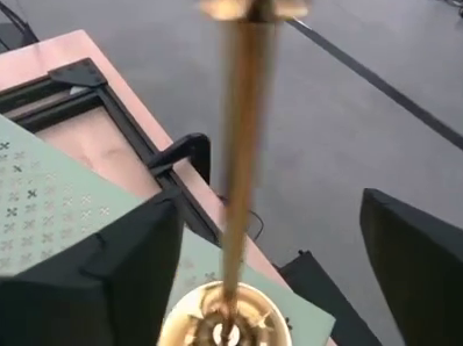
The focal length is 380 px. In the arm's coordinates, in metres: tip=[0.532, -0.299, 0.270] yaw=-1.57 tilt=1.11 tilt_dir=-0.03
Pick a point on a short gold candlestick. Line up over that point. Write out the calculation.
Short gold candlestick: at (219, 328)
Where the gripper would land: (246, 323)
Gap right in the picture ≈ -0.014 m
Gap up in the picture ≈ -0.001 m
Picture right, in the arm's axes = (cos(yaw), sin(yaw)) = (cos(-1.57), sin(-1.57)) = (0.001, -1.000)
Picture up, in the arm's axes = (-sin(yaw), cos(yaw)) = (1.000, 0.001)
Move = gap right * picture right + gap up * picture up = -0.014 * (0.001, -1.000) + (-0.001) * (1.000, 0.001) = (-0.001, 0.014) m
New position = tip + move = (0.532, -0.299) + (-0.001, 0.014) = (0.531, -0.285) m
Length of the move = sqrt((-0.001)^2 + 0.014^2) = 0.014 m
Already lined up (within 0.02 m)? 0.014 < 0.02, so yes
